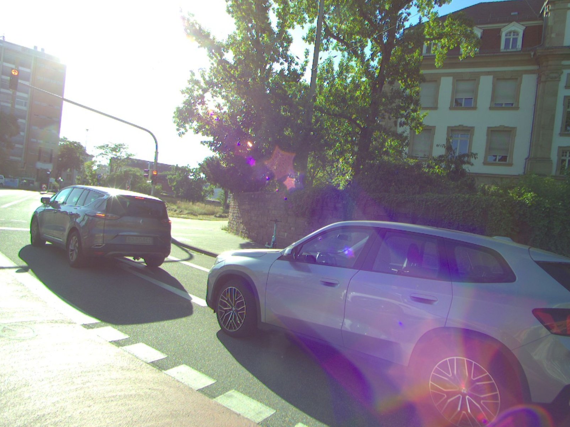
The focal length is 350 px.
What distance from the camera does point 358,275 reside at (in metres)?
3.43

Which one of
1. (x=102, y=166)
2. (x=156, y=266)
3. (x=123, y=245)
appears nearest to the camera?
(x=123, y=245)

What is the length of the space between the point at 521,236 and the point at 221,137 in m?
14.3

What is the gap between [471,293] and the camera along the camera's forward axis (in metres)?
2.82

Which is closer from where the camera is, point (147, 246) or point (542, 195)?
point (147, 246)

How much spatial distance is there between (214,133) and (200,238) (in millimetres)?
6585

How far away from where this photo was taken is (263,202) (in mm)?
16756

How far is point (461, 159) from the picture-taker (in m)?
12.0

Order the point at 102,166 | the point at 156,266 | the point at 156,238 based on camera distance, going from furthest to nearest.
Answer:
the point at 102,166 > the point at 156,266 > the point at 156,238

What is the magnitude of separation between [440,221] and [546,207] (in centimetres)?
250

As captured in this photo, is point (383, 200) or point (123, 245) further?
point (383, 200)

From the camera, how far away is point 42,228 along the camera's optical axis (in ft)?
29.1

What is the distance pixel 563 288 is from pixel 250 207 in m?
16.3

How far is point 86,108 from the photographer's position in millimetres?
17550

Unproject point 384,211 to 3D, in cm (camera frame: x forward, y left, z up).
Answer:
(1102, -318, 6)

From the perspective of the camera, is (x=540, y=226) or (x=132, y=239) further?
(x=540, y=226)

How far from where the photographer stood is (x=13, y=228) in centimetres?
1239

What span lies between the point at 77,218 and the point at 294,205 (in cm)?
823

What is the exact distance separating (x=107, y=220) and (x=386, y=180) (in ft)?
27.2

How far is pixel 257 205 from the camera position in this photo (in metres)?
17.4

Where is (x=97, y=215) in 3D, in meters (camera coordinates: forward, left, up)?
(7.05, 3.64, -0.05)

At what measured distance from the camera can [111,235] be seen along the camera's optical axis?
7043 mm

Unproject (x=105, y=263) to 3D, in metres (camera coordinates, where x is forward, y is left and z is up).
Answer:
(8.32, 4.13, -1.11)
